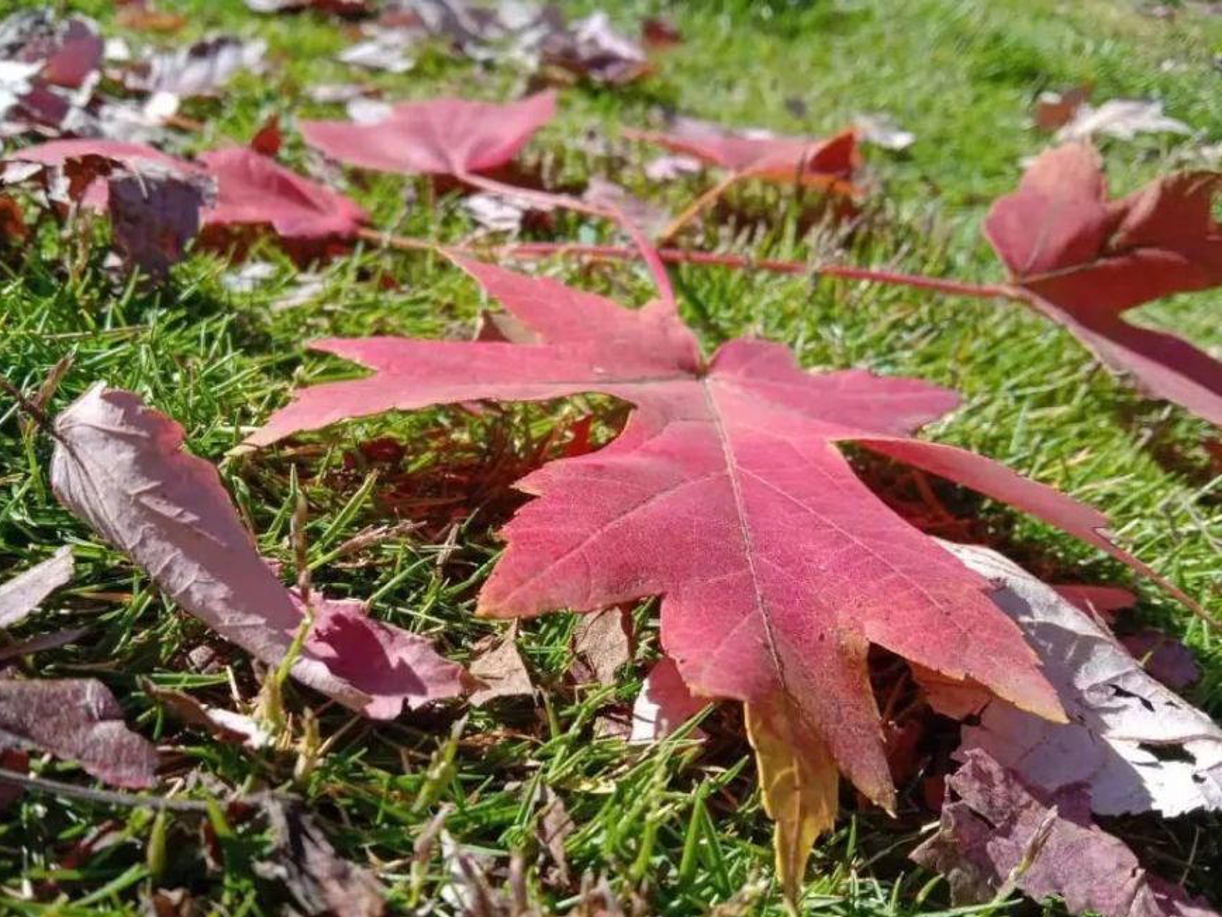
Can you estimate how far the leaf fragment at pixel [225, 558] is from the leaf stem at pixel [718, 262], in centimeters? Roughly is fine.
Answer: 13 cm.
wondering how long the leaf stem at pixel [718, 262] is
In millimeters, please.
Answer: 104 mm.
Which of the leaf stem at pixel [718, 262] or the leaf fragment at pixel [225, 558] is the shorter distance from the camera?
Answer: The leaf fragment.
